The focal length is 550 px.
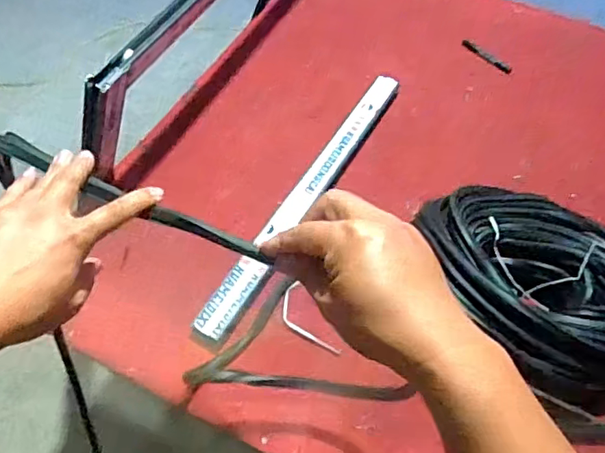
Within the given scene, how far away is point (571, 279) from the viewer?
2.870 feet

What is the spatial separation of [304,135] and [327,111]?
77 mm

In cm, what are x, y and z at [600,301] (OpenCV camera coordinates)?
(44.1, 11.1, 82.5)

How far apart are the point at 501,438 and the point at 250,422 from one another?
1.609 feet

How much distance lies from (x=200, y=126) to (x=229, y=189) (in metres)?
0.163

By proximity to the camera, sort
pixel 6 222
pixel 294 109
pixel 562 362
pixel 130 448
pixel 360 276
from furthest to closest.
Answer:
pixel 130 448 > pixel 294 109 > pixel 562 362 > pixel 6 222 > pixel 360 276

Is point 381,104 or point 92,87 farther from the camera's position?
point 381,104

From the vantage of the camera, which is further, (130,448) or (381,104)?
(130,448)

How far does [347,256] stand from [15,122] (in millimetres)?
2488

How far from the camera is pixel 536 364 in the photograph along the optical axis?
709mm

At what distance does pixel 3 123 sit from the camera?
2357mm

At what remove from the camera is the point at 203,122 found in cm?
108.1

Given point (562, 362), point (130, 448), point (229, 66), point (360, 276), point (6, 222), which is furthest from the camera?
point (130, 448)

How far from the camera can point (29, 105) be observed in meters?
2.452

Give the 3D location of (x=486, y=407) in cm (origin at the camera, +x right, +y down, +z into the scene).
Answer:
(10.9, 10.8, 32.9)

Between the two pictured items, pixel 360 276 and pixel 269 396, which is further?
pixel 269 396

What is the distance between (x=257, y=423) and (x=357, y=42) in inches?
39.03

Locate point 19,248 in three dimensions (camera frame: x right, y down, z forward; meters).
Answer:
(-0.215, 0.017, 0.408)

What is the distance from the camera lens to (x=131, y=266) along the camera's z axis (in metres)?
0.862

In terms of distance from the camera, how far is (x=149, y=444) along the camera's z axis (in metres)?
1.440

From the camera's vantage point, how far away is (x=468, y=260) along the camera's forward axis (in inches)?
31.79

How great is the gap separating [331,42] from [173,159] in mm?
577

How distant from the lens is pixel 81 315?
825 millimetres
